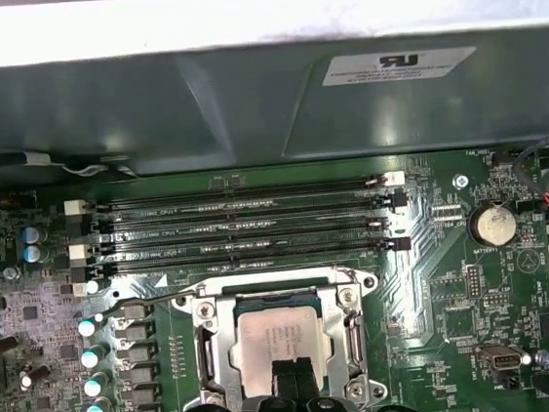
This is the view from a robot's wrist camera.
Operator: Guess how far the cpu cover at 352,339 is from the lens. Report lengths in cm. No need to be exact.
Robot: Somewhere near 19 cm.
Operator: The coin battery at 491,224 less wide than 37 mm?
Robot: yes
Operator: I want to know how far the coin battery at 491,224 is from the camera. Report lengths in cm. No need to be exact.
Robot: I'd estimate 19 cm.
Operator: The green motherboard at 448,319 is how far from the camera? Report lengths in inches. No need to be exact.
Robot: 8 in.
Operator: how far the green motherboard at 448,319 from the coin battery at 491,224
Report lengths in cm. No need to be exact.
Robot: About 5 cm apart.
